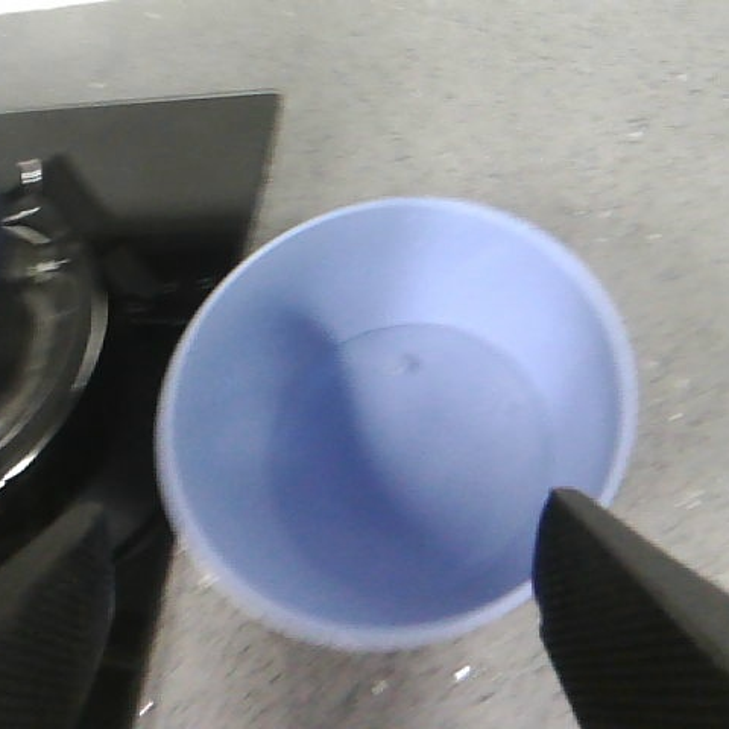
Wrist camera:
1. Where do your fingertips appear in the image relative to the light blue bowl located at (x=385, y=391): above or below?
Below.
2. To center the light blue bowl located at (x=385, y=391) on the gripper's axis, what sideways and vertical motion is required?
1.0 in to the right; 2.0 in down.
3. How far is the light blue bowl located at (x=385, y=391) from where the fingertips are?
7.3 in.
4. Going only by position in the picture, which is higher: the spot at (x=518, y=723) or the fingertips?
The fingertips.
